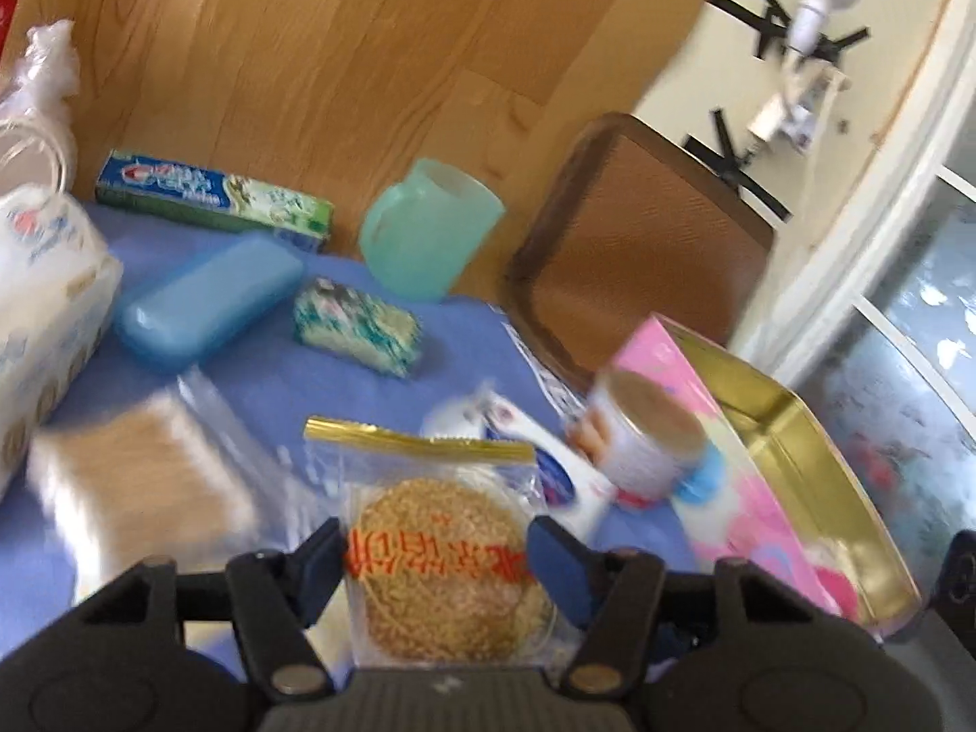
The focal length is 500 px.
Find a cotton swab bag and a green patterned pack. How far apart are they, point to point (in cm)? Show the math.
Cotton swab bag: pixel (138, 480), depth ≈ 14.5 cm
Green patterned pack: pixel (358, 325), depth ≈ 28.1 cm
Gap in the image plane ≈ 8.9 cm
Depth gap = 28.1 - 14.5 = 13.6 cm
Total distance = √(gap in the image plane² + depth gap²) = √(8.9² + 13.6²) = 16.3 cm
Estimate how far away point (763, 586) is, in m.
0.076
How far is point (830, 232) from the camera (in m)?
0.560
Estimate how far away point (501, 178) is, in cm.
44.6
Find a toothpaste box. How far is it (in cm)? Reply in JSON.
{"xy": [211, 197], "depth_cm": 33.0}
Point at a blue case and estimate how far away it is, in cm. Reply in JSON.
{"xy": [208, 299], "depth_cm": 22.5}
